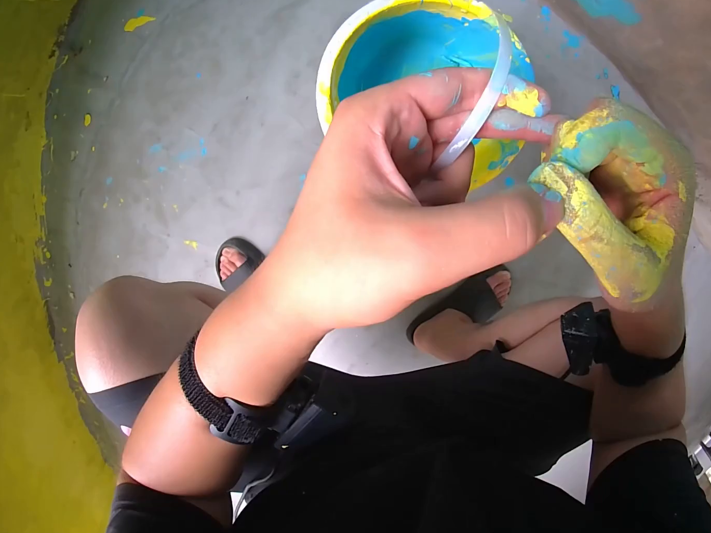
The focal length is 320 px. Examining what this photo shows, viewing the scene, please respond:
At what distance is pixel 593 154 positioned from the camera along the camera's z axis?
89 millimetres

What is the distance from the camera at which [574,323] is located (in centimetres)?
19.4

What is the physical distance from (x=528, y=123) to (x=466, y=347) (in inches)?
17.58

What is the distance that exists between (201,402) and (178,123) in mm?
589

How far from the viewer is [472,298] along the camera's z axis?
65.2 centimetres

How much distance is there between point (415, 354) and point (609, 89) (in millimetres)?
809

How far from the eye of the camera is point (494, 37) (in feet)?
0.621

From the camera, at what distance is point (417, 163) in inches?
5.67

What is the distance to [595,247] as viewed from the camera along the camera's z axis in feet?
0.306

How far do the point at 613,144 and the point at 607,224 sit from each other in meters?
0.031

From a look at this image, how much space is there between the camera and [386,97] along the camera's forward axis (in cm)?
10.8

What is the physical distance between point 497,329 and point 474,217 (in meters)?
0.435

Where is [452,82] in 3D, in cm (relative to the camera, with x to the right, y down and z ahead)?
(3.7, -7.4, 10.9)

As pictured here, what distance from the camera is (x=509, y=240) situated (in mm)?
84

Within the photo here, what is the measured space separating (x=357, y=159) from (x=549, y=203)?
2.72 inches

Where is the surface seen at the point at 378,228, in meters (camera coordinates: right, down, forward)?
(0.007, -0.011, 0.095)

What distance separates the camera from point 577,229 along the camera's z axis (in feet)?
0.316

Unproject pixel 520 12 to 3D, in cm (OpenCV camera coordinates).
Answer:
(30.5, -49.6, 40.8)
